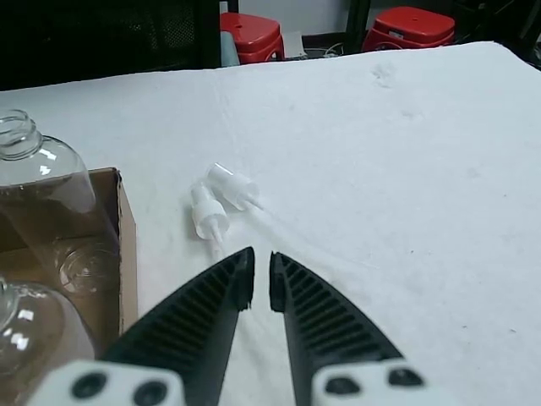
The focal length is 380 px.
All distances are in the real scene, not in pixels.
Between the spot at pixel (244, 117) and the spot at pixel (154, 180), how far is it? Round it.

~12 cm

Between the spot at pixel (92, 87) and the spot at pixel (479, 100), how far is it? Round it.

~44 cm

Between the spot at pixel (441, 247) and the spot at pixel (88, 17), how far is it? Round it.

~47 cm

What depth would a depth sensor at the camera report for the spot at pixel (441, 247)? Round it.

~29 cm

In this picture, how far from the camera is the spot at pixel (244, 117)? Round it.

~41 cm

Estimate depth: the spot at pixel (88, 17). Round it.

~47 cm

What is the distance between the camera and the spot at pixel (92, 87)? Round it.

~45 cm

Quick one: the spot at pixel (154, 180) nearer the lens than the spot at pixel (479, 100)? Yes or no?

yes

